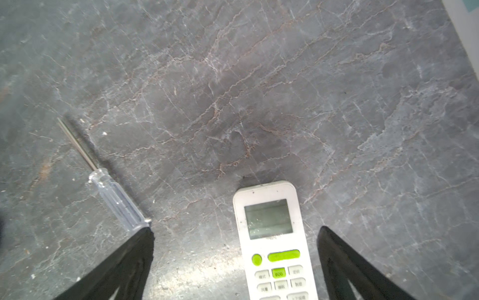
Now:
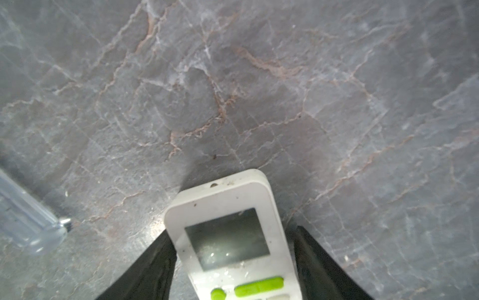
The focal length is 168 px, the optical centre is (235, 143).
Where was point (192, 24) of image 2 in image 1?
[234, 112]
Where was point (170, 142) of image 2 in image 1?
[219, 169]
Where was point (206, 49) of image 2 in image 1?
[240, 123]
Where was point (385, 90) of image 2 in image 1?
[331, 141]
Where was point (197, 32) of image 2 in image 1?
[237, 116]
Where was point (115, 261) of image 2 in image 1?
[174, 252]
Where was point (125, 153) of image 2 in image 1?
[193, 175]
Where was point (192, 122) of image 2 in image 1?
[232, 157]
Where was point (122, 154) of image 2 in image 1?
[191, 176]
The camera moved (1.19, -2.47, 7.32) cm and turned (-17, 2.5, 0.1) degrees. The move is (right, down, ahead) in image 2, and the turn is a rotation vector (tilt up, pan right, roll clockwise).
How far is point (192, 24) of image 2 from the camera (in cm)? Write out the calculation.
In image 1: (234, 112)
Lens distortion: small, but non-square pixels can throw off triangulation
Depth by eye ≈ 7.6 cm
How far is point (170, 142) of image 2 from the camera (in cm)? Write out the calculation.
In image 1: (219, 169)
Lens distortion: small
With the camera's turn undone = (219, 169) rotated by (17, -2.5, -0.1) degrees = (212, 119)
Shift in x = 212 − 170 = 42 px
Pixels from centre = 212 − 235 = -23 px
Depth = (focal length × move right − pixels from centre × move ahead) / shift = (168 × 1.19 − (-23) × 7.32) / 42 = (199.92 − (-168.36)) / 42 = 368.28 / 42 = 8.8 cm
